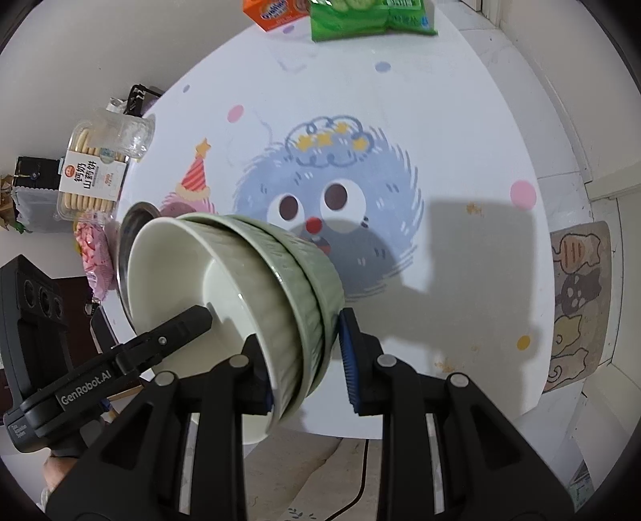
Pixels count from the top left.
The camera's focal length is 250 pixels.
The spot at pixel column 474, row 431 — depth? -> 4.2 cm
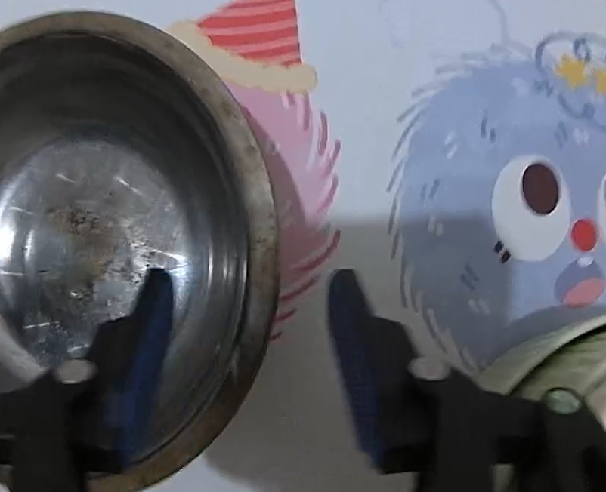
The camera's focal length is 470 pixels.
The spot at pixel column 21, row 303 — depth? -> 19.0 cm
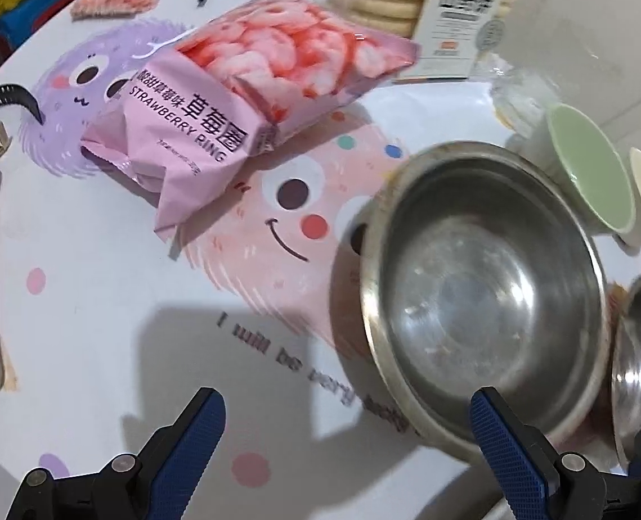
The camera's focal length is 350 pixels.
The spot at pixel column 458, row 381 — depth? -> 20.3 cm
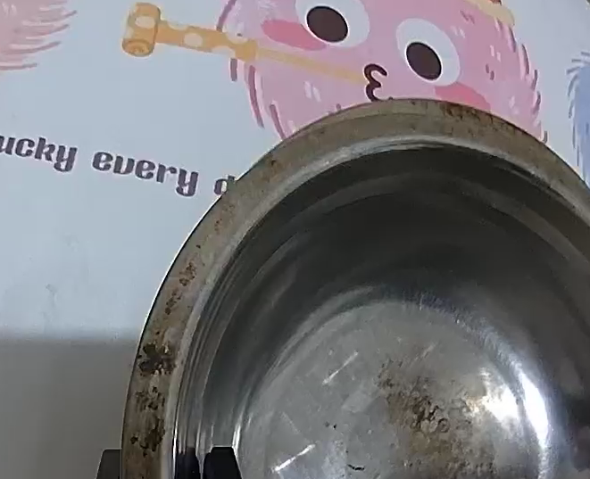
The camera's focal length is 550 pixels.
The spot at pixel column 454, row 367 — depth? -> 17.9 cm
